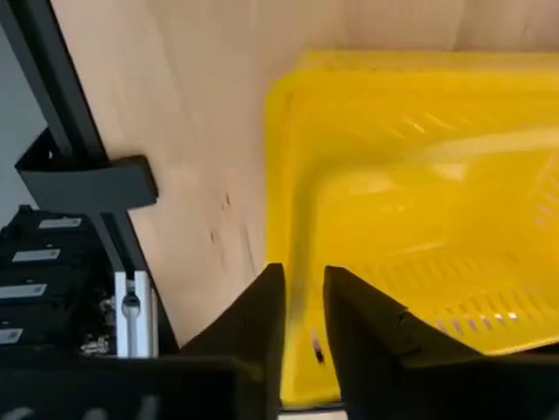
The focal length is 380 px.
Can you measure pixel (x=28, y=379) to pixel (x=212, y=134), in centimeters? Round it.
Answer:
Around 14 centimeters, point to point.
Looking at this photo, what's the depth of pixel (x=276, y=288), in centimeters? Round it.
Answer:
I'd say 9 centimeters.
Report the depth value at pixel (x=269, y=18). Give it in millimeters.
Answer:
About 136 millimeters from the camera.
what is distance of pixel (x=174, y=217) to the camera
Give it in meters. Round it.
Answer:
0.20 meters or so.
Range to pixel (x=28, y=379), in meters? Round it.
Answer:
0.03 meters or so.
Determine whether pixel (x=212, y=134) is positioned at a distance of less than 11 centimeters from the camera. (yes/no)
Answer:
no
